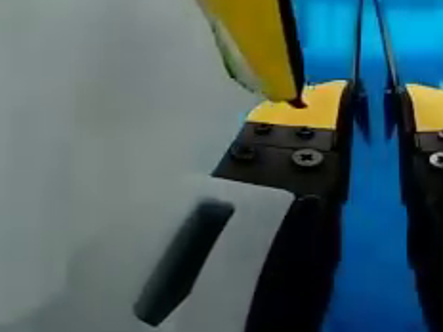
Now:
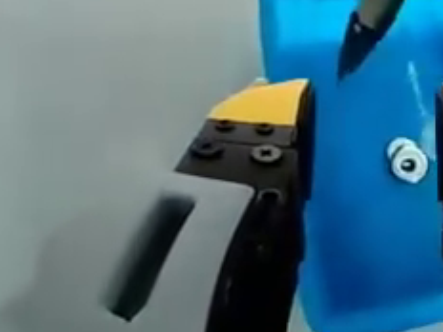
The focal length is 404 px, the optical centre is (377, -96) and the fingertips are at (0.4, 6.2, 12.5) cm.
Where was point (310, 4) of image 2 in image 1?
[351, 16]
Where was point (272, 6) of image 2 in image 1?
[311, 16]
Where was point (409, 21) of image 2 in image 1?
out of view
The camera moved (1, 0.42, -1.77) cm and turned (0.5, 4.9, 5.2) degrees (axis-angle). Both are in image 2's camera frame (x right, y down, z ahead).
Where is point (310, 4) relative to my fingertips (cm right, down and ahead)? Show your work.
In image 1: (351, 16)
Lens distortion: small
With the camera's turn undone = (351, 16) rotated by (-0.5, -4.9, -5.2) degrees = (327, 24)
Parallax in y = 24 - 4 = 20 px
Pixels from centre = 24 - (-96) = 120 px
Depth = (focal length * move down - pixels from centre * move ahead) / parallax = (404 * 0.42 - 120 * (-1.77)) / 20 = (169.68 - (-212.4)) / 20 = 382.08 / 20 = 19.1 cm
Right of the camera ≈ -3.3 cm
Down from the camera ≈ 4.9 cm
Offset = (right, down, depth) - fingertips = (-3.3, 4.9, 19.1) - (0.4, 6.2, 12.5) = (-3.7, -1.3, 6.6) cm
Between the fingers? no
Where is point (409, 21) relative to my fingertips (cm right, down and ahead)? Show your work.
In image 1: out of view, so can't triangulate
Depth ≈ 23.1 cm
Right of the camera ≈ 1.9 cm
Down from the camera ≈ 7.0 cm
Offset = (right, down, depth) - fingertips = (1.9, 7.0, 23.1) - (0.4, 6.2, 12.5) = (1.5, 0.8, 10.6) cm
Between the fingers? no
